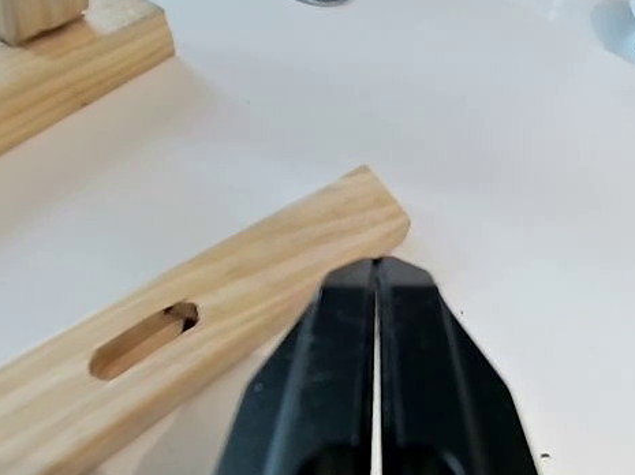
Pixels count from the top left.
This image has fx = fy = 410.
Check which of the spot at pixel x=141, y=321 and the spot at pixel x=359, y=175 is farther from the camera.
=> The spot at pixel x=359, y=175
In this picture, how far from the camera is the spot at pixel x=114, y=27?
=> 20.9 cm
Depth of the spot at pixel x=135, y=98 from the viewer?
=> 21.9 cm
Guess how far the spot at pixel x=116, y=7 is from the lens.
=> 21.8 cm
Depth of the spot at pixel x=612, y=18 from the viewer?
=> 38.5 cm
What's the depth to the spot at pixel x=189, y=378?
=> 12.6 cm
